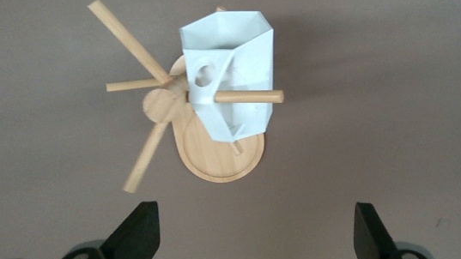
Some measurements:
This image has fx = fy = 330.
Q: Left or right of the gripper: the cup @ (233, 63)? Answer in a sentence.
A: The cup @ (233, 63) is positioned to the gripper's left.
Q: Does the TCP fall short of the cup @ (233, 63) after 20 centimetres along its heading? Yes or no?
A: no
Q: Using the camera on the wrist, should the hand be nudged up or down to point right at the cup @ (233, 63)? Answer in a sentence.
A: To line up on the cup @ (233, 63), the camera view shows the gripper should go up.
